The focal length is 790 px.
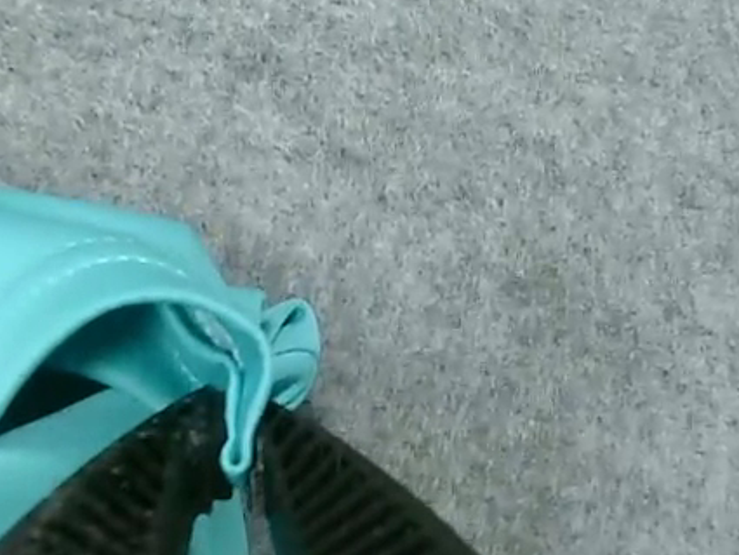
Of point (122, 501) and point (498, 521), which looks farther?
point (498, 521)

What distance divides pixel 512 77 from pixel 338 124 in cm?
5.7

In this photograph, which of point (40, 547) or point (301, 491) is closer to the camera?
point (40, 547)

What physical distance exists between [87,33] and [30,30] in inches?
0.50

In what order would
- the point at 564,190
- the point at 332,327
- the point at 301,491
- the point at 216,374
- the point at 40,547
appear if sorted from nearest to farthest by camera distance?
the point at 40,547 < the point at 301,491 < the point at 216,374 < the point at 332,327 < the point at 564,190

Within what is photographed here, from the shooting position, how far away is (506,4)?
233 millimetres

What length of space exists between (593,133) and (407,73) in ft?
0.192

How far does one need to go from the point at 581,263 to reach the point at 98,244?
0.136 meters

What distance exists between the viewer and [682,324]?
228 millimetres

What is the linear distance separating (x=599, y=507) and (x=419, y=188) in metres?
0.091

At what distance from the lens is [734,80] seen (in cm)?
25.9

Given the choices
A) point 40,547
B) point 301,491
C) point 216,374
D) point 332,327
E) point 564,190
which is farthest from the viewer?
point 564,190

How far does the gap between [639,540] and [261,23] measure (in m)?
0.160

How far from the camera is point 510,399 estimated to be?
20.0 cm

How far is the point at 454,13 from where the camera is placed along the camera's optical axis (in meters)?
0.224

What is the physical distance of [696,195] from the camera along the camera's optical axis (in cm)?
24.2

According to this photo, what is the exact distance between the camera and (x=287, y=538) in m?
0.104

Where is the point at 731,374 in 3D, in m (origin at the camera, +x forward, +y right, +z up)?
(0.229, 0.100, -0.027)

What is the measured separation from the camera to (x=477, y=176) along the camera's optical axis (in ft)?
0.701

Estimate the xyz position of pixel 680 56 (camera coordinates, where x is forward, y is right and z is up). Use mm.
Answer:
(253, 94, 67)

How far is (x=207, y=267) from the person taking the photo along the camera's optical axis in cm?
15.2

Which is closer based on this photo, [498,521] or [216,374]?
[216,374]

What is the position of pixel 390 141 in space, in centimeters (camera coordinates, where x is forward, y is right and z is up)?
(20.5, 0.5, 3.5)
